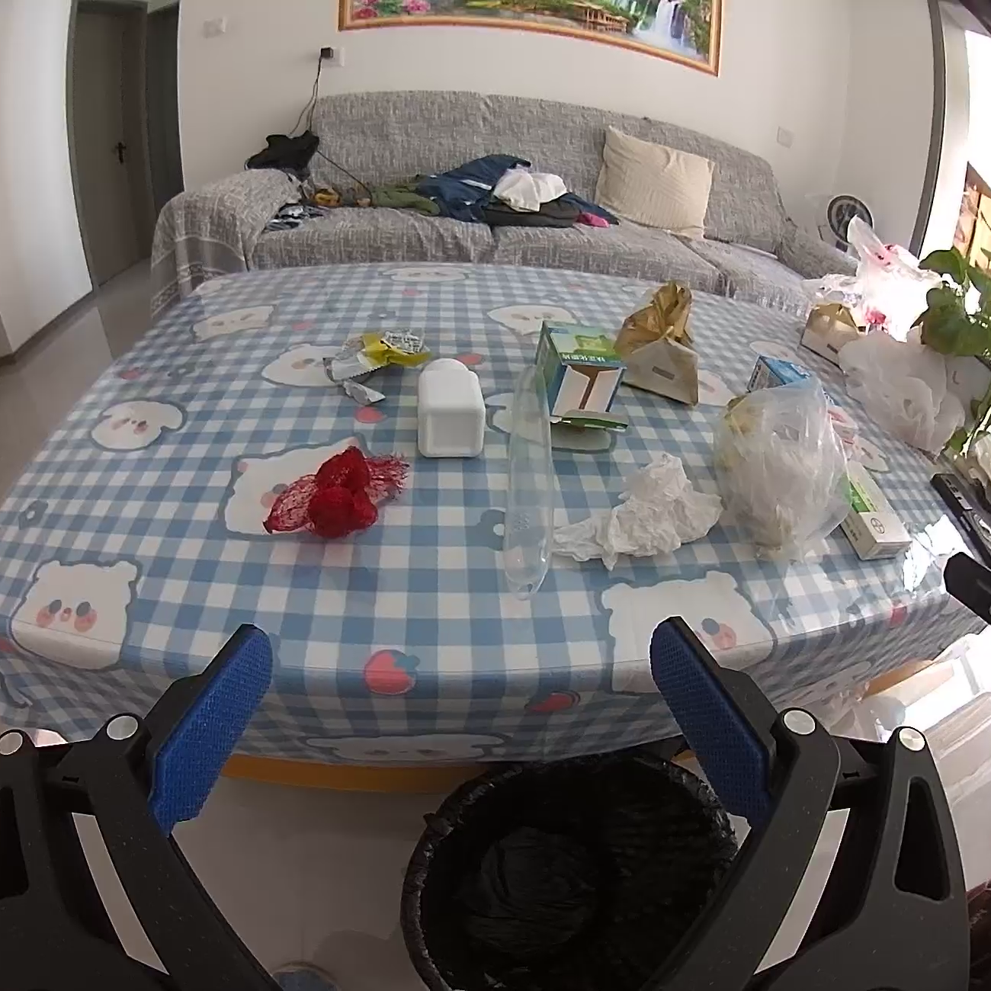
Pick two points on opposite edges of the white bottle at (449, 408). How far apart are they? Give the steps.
Actual size ~ 4.1 cm
Endpoints: (416, 408), (485, 408)
Apparent size = 485 - 416 = 69 px
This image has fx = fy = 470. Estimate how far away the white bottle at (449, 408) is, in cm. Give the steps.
Distance from the camera = focal length * actual size / apparent size = 470 * 4.1 / 69 = 27.9 cm
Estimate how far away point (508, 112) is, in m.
1.271
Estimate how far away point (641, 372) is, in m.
0.364
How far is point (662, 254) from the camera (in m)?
1.064
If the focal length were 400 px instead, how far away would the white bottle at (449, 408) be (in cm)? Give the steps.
Distance from the camera = focal length * actual size / apparent size = 400 * 4.1 / 69 = 23.8 cm
